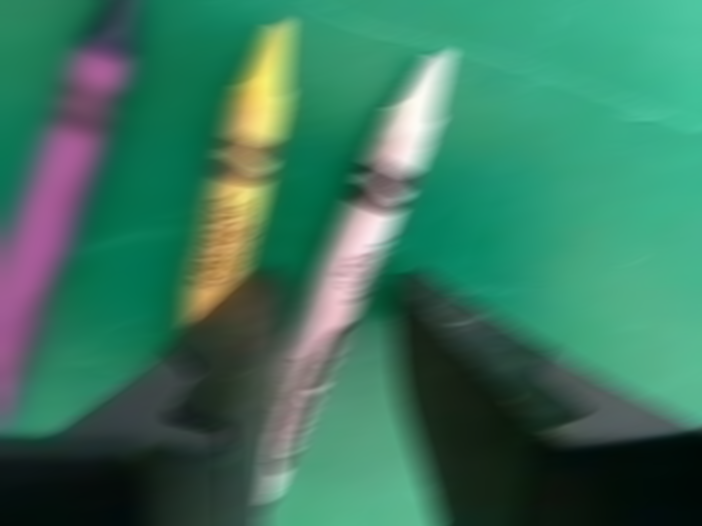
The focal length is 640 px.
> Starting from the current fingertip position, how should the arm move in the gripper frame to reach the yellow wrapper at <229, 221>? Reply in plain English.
It's 20 mm to the left, 17 mm up and 3 mm back.
